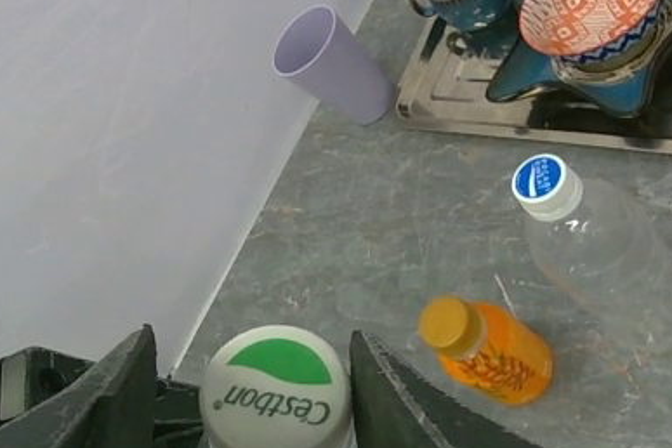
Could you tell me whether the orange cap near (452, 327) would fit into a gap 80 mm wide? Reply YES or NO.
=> YES.
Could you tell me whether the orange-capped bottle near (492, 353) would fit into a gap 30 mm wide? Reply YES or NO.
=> NO.
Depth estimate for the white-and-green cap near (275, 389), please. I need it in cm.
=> The white-and-green cap near (275, 389) lies at roughly 14.3 cm from the camera.
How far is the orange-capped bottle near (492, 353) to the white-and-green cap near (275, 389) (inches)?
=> The distance from the orange-capped bottle near (492, 353) to the white-and-green cap near (275, 389) is 14.4 in.
